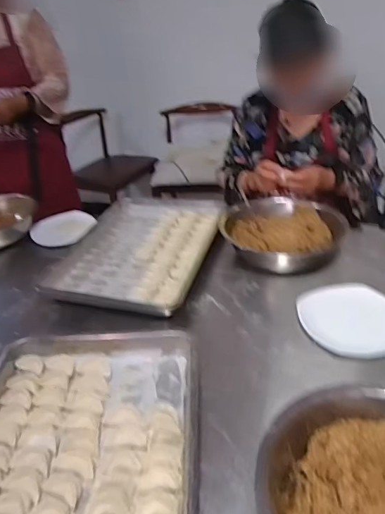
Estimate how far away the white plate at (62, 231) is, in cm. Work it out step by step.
Opposite edges: (31, 239), (96, 220)
Real size ≈ 19.9 cm
Size in the image = sqrt((96 - 31)^2 + (239 - 220)^2) = 68 px
Focal length ≈ 420 px
Depth = focal length * real size / size in the image = 420 * 19.9 / 68 = 122.9 cm
